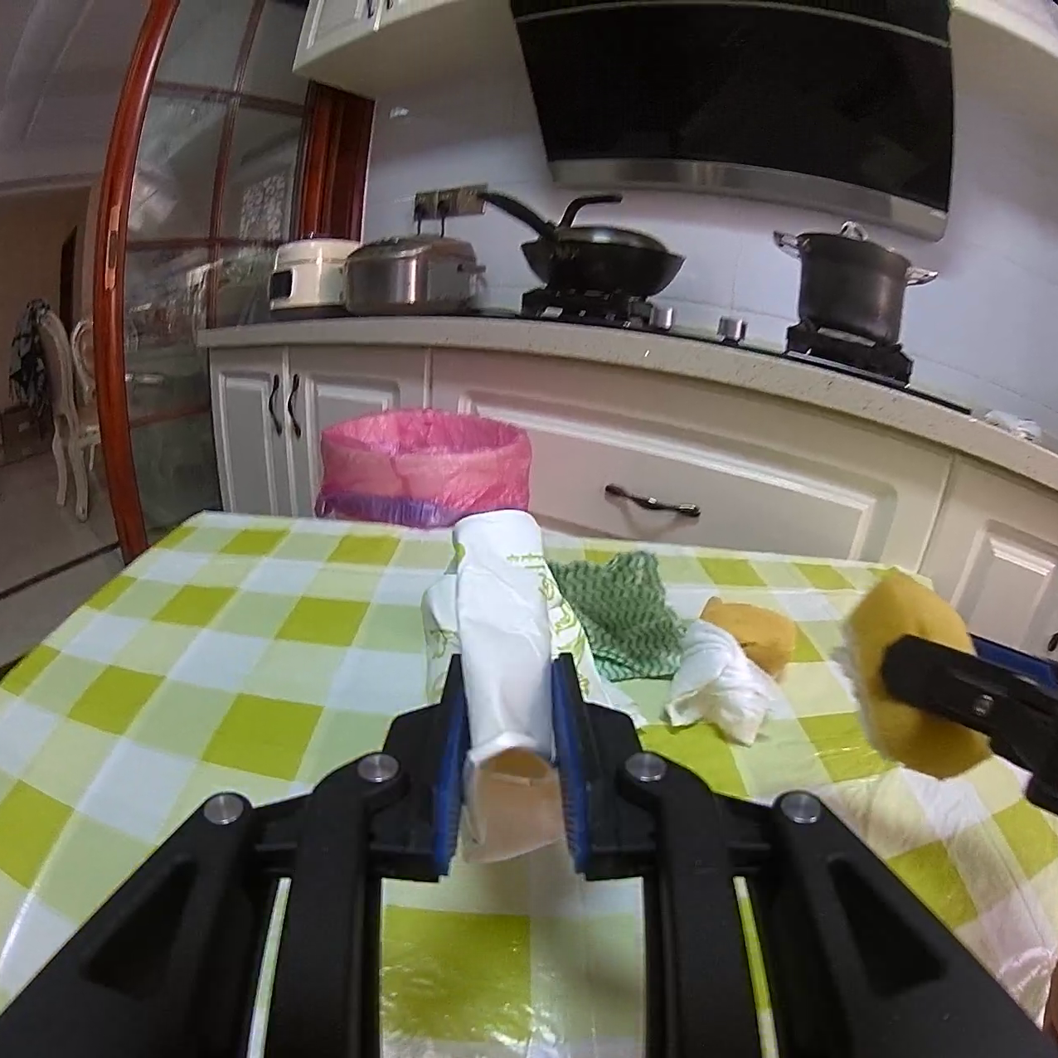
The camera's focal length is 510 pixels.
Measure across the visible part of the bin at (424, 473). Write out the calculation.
True size: about 22.7 cm
Edge pixels: (321, 461), (530, 475)
Size in the image = sqrt((530 - 321)^2 + (475 - 461)^2) = 209 px
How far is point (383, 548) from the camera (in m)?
0.449
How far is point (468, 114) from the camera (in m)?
1.069
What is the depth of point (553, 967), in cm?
14.1
